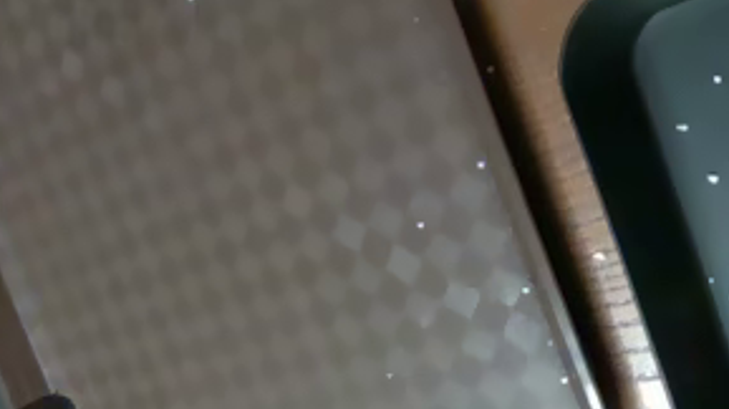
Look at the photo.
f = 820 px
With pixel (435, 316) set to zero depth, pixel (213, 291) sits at 6 cm.
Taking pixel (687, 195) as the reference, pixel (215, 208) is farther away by 10 cm.
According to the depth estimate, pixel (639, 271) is 23 cm from the camera.
